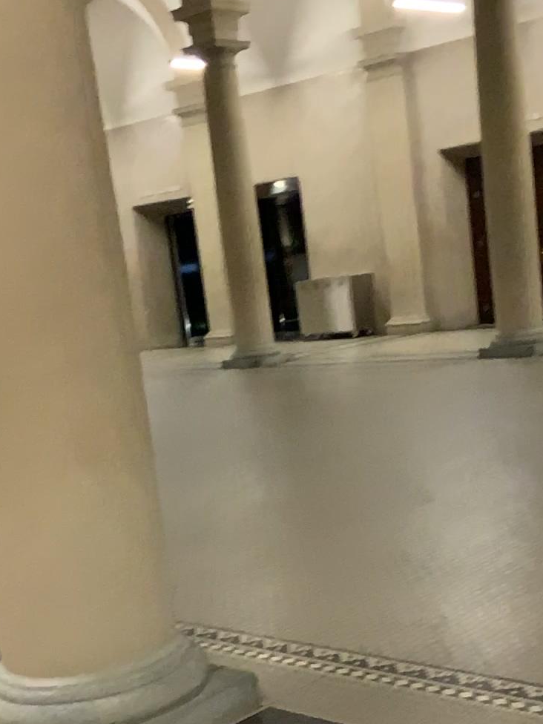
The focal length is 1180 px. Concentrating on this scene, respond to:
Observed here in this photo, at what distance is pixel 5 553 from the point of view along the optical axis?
3.40 metres

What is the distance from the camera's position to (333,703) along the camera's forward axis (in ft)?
12.0

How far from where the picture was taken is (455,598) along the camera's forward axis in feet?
14.8

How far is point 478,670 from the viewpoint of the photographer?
3.76 m

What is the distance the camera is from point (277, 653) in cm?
415

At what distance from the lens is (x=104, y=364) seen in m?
3.38

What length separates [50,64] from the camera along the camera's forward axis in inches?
130

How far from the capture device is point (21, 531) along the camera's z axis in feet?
11.1

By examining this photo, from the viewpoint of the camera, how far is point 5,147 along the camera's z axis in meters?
3.26
